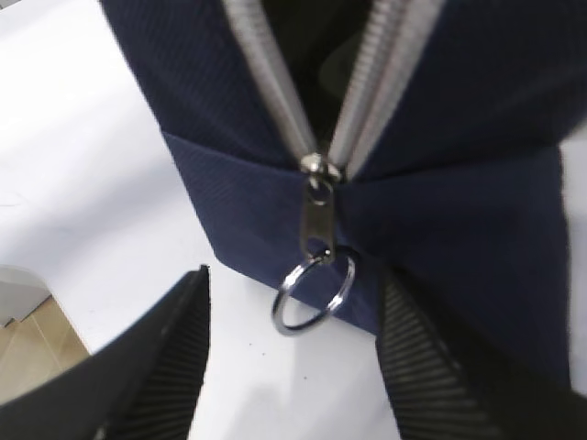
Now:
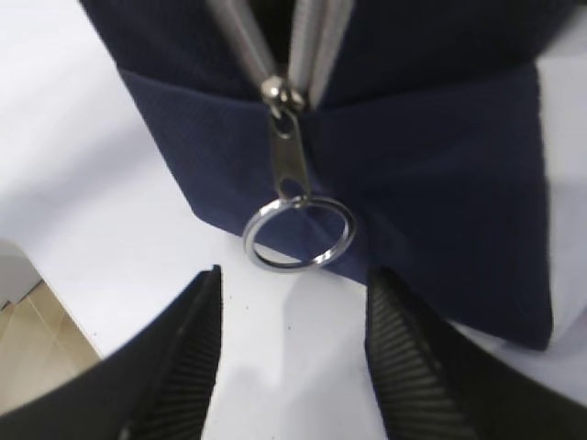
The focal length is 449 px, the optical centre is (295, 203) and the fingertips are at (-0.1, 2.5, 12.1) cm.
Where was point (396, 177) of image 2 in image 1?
[419, 240]
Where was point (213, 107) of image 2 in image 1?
[251, 173]
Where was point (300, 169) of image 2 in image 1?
[329, 230]
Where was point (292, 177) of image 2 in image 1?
[319, 237]
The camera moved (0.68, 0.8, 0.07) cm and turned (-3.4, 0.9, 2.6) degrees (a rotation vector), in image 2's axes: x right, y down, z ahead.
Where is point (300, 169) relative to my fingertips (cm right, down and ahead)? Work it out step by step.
Match in image 1: (329, 230)
Lens distortion: small
Corrected for the turn = (329, 230) rotated by (3.4, -0.9, -2.6) degrees = (322, 202)
Disparity in y = 202 - 169 = 33 px
Pixels from centre = 202 - 203 = -1 px
Depth = (focal length * move down - pixels from centre * move ahead) / disparity = (449 * 0.8 - (-1) * 0.07) / 33 = (359.2 - (-0.07)) / 33 = 359.27 / 33 = 10.9 cm
Right of the camera = (x - centre x) * depth / focal length = (300 - 295) * 10.9 / 449 = 0.1 cm
Down from the camera = (y - centre y) * depth / focal length = (169 - 203) * 10.9 / 449 = -0.8 cm
From the fingertips = (right, down, depth) - fingertips = (0.1, -0.8, 10.9) - (-0.1, 2.5, 12.1) = (0.2, -3.3, -1.2) cm
Between the fingers? no
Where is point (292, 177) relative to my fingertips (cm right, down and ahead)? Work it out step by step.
Match in image 1: (319, 237)
Lens distortion: small
Corrected for the turn = (319, 237) rotated by (3.4, -0.9, -2.6) degrees = (313, 209)
Disparity in y = 209 - 177 = 32 px
Pixels from centre = 209 - 203 = 6 px
Depth = (focal length * move down - pixels from centre * move ahead) / disparity = (449 * 0.8 - 6 * 0.07) / 32 = (359.2 - 0.42) / 32 = 358.78 / 32 = 11.2 cm
Right of the camera = (x - centre x) * depth / focal length = (292 - 295) * 11.2 / 449 = -0.1 cm
Down from the camera = (y - centre y) * depth / focal length = (177 - 203) * 11.2 / 449 = -0.6 cm
From the fingertips = (right, down, depth) - fingertips = (-0.1, -0.6, 11.2) - (-0.1, 2.5, 12.1) = (0.0, -3.1, -0.9) cm
Between the fingers? no
